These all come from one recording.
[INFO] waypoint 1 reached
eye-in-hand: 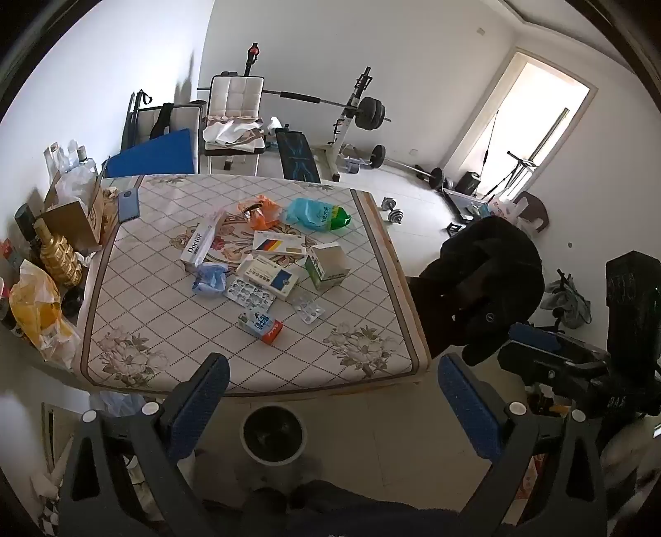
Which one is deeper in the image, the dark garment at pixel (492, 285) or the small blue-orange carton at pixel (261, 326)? The dark garment, I'd say.
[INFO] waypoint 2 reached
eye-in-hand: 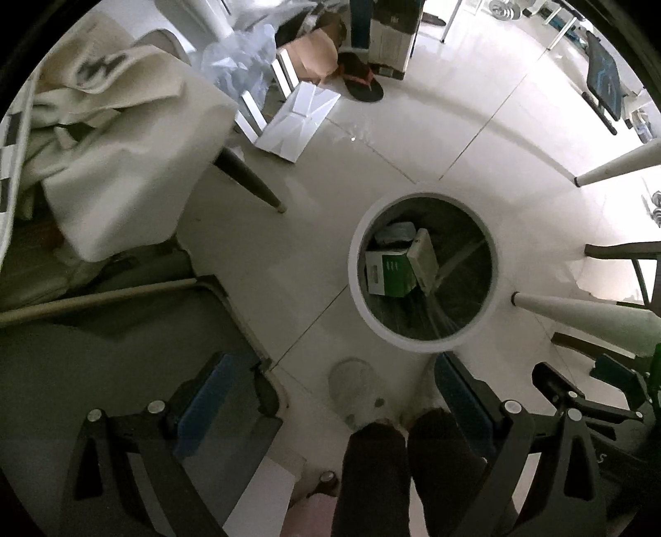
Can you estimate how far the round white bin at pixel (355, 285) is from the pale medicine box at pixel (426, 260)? ~184 millimeters
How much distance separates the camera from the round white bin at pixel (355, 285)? I'd estimate 355 millimeters.
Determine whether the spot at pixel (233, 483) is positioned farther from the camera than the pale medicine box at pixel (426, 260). nope
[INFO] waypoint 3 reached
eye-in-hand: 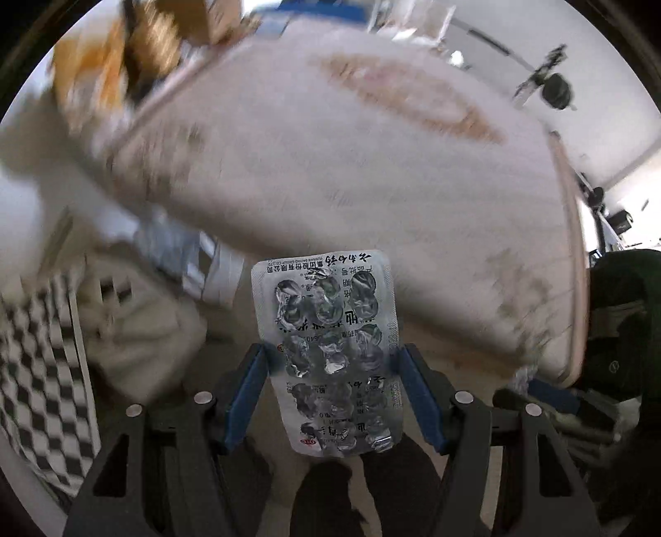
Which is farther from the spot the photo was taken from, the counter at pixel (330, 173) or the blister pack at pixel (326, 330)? The counter is farther.
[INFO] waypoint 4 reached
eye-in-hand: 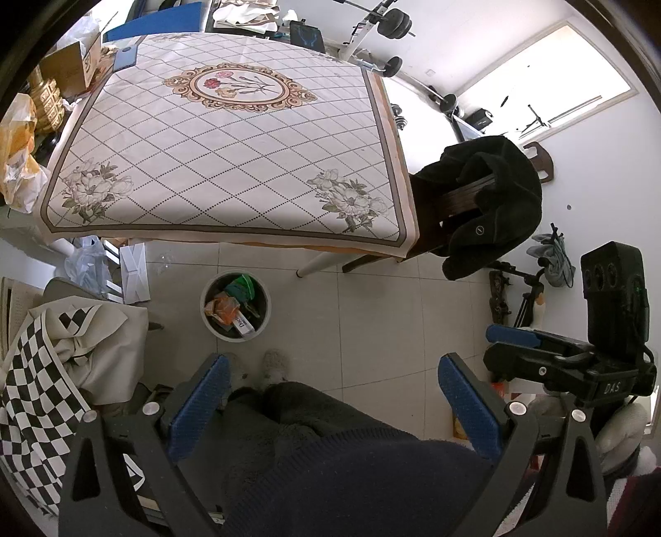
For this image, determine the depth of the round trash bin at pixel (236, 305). The round trash bin at pixel (236, 305) sits about 839 millimeters away.
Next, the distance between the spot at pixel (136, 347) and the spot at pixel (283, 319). About 701 millimeters.
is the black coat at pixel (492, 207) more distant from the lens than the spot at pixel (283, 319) nope
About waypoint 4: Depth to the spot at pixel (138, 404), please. I'd say 601 millimeters.
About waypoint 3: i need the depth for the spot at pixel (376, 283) Roughly 118 millimeters from the viewpoint.
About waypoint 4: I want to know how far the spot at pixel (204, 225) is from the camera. The camera is 408 millimeters from the spot at pixel (204, 225).
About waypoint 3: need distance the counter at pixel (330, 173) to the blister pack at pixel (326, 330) Estimated: 221 millimeters.
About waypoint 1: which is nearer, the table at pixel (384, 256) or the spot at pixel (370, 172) The table at pixel (384, 256) is in front.
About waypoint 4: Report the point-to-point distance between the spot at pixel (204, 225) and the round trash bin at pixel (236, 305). Estimated: 481 millimeters.
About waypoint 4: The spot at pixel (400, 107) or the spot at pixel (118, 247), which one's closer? the spot at pixel (118, 247)
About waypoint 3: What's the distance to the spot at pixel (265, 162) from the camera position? It's about 274 millimeters away.
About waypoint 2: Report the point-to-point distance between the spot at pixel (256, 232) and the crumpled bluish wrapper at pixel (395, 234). I'd say 363 millimeters.
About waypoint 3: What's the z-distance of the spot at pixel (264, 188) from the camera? Maybe 265 millimeters.
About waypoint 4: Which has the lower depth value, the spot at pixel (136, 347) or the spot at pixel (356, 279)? That's the spot at pixel (136, 347).
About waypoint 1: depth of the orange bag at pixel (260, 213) It's about 684 millimeters away.
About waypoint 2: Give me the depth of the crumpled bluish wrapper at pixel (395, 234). It's roughly 449 millimeters from the lens.
